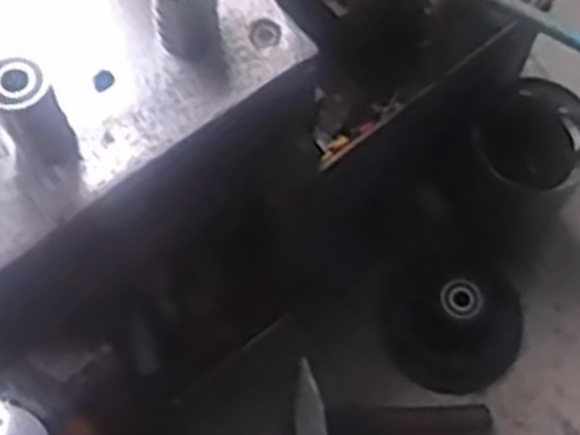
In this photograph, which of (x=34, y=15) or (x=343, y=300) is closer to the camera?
(x=34, y=15)

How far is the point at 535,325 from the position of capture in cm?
104.2

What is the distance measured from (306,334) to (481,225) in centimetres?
21.7

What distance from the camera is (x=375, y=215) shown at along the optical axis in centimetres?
100.6

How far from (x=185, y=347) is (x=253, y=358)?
0.213ft

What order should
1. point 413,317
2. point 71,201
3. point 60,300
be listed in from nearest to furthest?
1. point 71,201
2. point 60,300
3. point 413,317

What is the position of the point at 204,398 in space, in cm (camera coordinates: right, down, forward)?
(-8.0, 17.0, 95.0)

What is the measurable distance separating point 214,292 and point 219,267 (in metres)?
0.025

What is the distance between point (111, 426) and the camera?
0.926 metres

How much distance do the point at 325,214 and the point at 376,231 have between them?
61 mm

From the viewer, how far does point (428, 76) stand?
2.831 feet

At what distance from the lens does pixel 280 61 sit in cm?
63.6

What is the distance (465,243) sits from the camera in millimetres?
1041

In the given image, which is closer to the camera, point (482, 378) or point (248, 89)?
point (248, 89)

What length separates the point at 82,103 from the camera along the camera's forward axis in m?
0.622

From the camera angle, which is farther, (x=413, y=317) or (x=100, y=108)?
(x=413, y=317)

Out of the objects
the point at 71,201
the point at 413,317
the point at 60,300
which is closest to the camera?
the point at 71,201

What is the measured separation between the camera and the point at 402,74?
0.866 meters

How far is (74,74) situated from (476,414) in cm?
56.3

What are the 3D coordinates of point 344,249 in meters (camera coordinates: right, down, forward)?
(0.054, 0.032, 1.006)

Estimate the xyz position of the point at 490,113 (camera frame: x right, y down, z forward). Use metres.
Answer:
(0.189, -0.098, 0.957)

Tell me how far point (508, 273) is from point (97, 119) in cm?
56.4

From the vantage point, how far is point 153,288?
94.9cm
